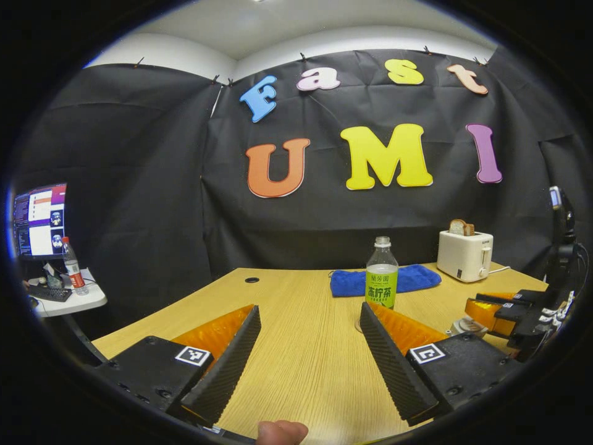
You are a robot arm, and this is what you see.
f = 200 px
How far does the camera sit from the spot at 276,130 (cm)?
80 centimetres
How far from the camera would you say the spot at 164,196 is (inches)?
27 inches
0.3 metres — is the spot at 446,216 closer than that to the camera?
nope
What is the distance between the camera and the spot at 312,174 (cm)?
72 centimetres
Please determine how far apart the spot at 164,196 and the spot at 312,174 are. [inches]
24 inches
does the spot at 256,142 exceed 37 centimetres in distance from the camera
yep
